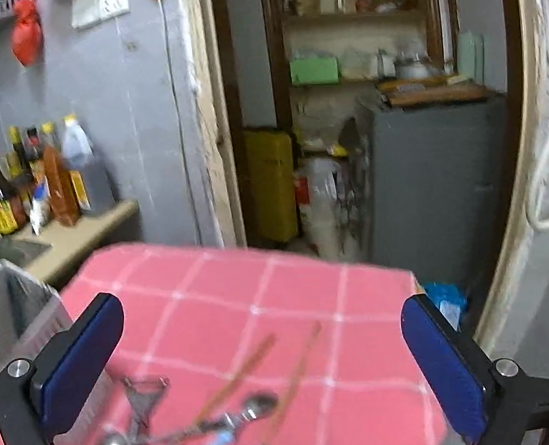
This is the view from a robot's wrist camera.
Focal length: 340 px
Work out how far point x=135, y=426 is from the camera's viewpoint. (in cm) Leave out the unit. 26.7
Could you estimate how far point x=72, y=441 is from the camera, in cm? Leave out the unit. 23.6
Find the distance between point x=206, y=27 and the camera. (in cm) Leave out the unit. 59.9
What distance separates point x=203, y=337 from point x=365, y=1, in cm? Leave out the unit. 184.0
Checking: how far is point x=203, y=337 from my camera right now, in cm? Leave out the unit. 38.2
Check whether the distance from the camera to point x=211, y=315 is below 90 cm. Yep.
